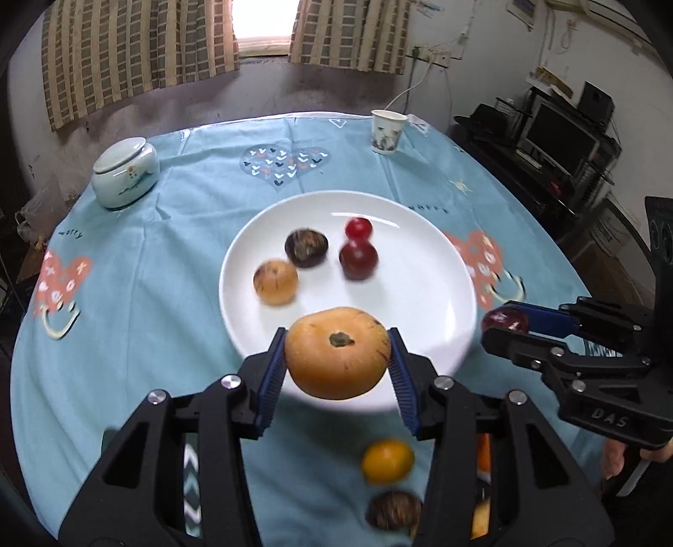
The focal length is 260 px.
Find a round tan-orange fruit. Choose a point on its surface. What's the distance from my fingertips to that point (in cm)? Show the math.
Where the fingertips would meet: pixel (335, 334), depth ≈ 13.1 cm
Round tan-orange fruit: pixel (337, 351), depth ≈ 9.8 cm
Forward = object depth − fingertip depth = 9.8 − 13.1 = -3.3 cm
Right of the fingertips ≈ 0.1 cm
Down from the fingertips ≈ -0.2 cm
Total distance = √(forward² + right² + down²) = √((-3.3)² + 0.1² + (-0.2)²) = 3.3 cm
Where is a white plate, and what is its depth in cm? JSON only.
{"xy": [425, 269], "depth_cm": 29.0}
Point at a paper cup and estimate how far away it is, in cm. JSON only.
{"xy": [388, 130], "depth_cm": 44.3}
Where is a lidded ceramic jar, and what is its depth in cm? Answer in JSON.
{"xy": [124, 173], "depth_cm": 28.0}
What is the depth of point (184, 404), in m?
0.068
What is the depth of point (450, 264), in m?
0.277
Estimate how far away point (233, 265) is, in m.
0.237
